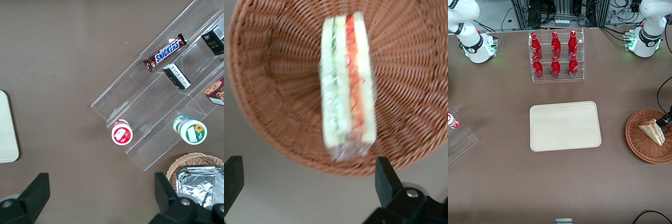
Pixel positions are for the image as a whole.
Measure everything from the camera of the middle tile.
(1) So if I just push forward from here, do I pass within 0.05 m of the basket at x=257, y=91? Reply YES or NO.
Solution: NO.
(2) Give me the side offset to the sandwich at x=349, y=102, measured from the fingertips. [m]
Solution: 0.03 m to the right.
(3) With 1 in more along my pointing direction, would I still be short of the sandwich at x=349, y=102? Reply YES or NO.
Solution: YES.
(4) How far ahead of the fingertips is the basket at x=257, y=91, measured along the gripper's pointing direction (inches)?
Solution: About 5 in.
